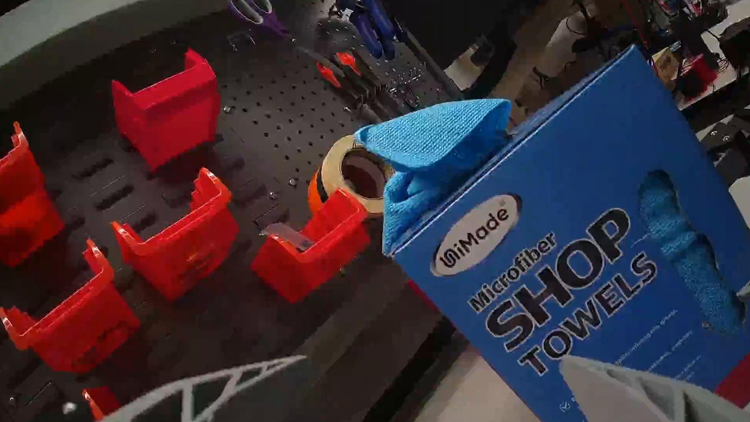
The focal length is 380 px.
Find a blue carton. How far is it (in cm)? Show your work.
Position in the image: (544, 259)
Edge pixels: (505, 381), (723, 183)
Size in the image = √((723 − 505)² + (381 − 183)²) = 294 px
True size ≈ 17.6 cm
Depth = focal length × true size ÷ size in the image = 380 × 17.6 ÷ 294 = 22.7 cm
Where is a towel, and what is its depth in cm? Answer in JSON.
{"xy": [434, 147], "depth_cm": 22.9}
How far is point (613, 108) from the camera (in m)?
0.20
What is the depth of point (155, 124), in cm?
38.1
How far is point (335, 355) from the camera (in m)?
0.52
